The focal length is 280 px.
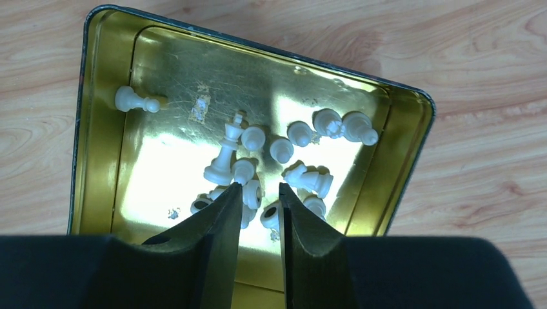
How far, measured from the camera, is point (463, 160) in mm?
197

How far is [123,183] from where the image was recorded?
0.195 meters

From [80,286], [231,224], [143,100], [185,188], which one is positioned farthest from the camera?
[185,188]

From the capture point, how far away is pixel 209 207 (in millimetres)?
104

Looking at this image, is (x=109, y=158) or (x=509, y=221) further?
(x=509, y=221)

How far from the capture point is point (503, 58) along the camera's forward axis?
0.180 meters

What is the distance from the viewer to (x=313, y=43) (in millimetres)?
177

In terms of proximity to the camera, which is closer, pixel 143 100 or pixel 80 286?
pixel 80 286

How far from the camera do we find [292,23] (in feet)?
0.572

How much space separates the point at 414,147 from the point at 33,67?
237mm

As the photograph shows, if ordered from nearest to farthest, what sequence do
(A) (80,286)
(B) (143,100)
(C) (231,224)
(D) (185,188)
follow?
(A) (80,286) → (C) (231,224) → (B) (143,100) → (D) (185,188)

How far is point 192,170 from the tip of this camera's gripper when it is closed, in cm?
6.6

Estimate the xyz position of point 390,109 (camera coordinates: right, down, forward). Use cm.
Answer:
(7.9, -2.9, 18.3)

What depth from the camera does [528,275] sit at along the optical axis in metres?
0.222

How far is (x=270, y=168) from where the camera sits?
192mm

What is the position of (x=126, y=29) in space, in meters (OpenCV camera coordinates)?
(-0.080, -0.068, 0.153)

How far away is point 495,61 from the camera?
0.592ft

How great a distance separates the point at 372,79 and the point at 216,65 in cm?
9.6

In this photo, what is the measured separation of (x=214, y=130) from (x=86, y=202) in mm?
87

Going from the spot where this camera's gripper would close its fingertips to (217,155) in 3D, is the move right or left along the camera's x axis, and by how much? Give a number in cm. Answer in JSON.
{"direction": "left", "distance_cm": 3.1}

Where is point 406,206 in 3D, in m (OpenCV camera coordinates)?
(0.101, 0.040, 0.206)

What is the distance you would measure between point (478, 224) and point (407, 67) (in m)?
0.134

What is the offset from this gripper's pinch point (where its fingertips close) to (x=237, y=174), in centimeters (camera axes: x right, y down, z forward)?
(-1.6, -0.5, 3.4)

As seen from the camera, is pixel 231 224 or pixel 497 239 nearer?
pixel 231 224

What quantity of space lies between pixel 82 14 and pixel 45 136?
0.284 ft

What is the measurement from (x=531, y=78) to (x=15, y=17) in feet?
1.097

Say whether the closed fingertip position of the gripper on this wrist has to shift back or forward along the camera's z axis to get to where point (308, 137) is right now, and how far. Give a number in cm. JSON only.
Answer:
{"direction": "forward", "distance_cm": 3.1}
